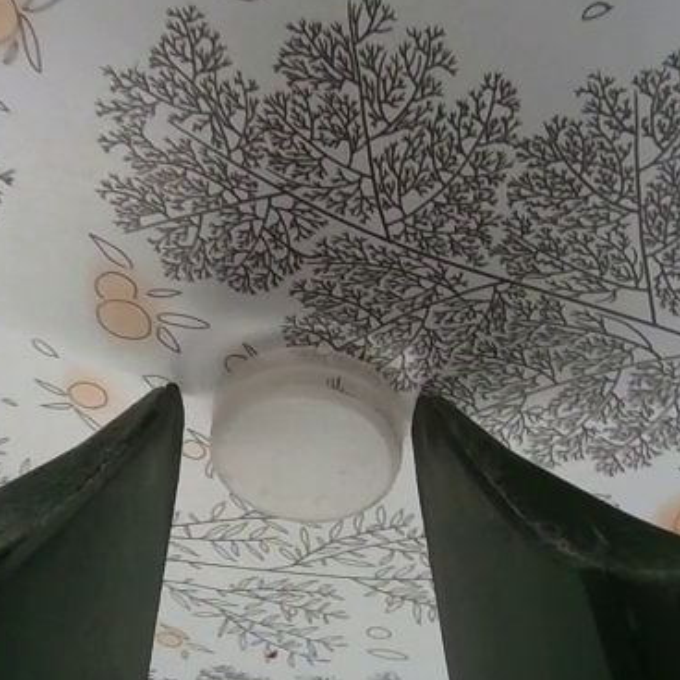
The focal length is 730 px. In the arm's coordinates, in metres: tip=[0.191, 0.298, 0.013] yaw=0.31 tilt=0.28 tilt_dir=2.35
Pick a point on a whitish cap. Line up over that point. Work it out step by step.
Whitish cap: at (305, 437)
Spot straight below the gripper: (296, 406)
Error right in the image ≈ 0.004 m
Error up in the image ≈ 0.006 m, after correcting for the viewing angle (in raw pixels, the point is below the landing spot)
Image right, in the arm's axes = (cos(yaw), sin(yaw)) = (cos(0.31), sin(0.31)) = (0.952, 0.305)
Image up, in the arm's axes = (-sin(yaw), cos(yaw)) = (-0.305, 0.952)
Move = error right × image right + error up × image up = 0.004 × (0.952, 0.305) + 0.006 × (-0.305, 0.952) = (0.002, 0.007) m
Goal = tip + move = (0.191, 0.298) + (0.002, 0.007) = (0.193, 0.305) m
Distance to move = √(0.002² + 0.007²) = 0.007 m
Already lined up (within 0.02 m)? 0.007 < 0.02, so yes
